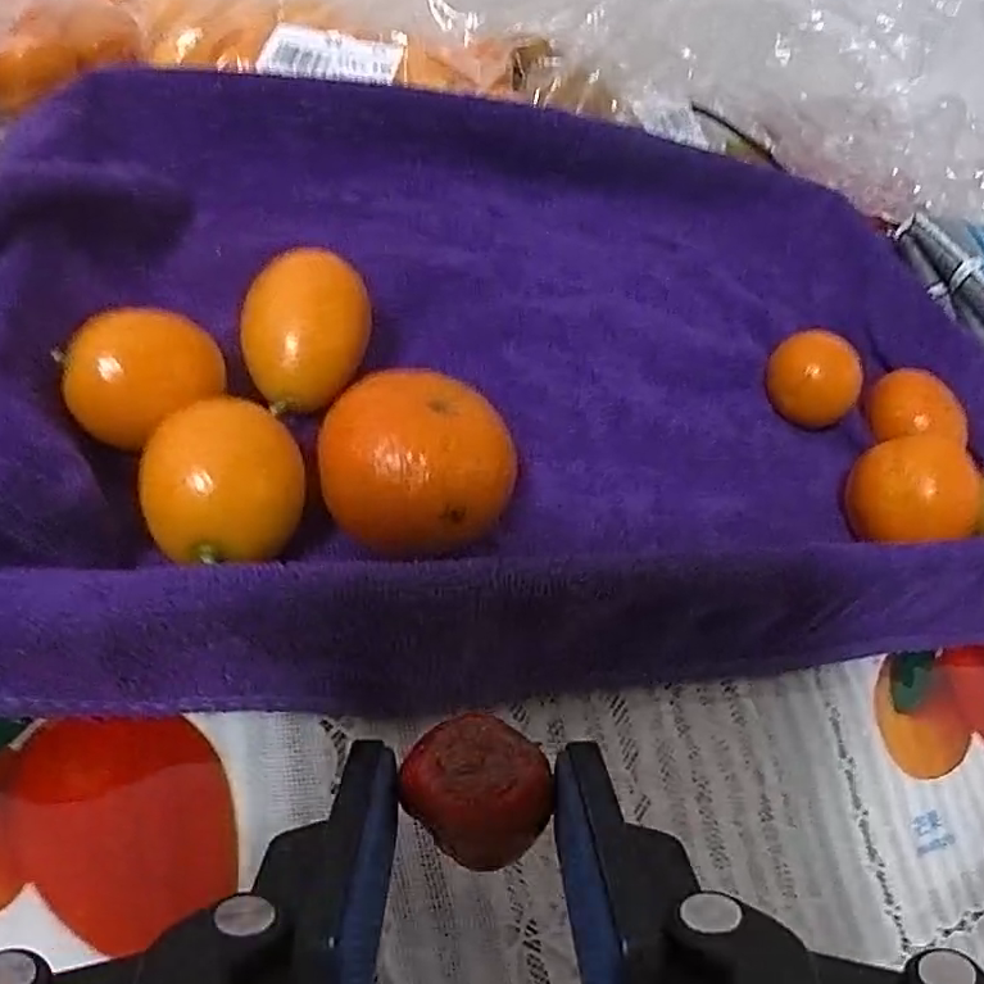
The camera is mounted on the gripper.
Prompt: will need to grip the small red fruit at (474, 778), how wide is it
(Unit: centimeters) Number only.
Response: 2.3

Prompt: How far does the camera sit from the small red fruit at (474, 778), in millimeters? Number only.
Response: 112

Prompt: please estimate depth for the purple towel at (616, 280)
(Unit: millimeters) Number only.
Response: 263

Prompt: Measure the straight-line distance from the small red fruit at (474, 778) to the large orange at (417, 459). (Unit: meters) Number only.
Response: 0.066

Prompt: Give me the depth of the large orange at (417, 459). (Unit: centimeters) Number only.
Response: 15.3

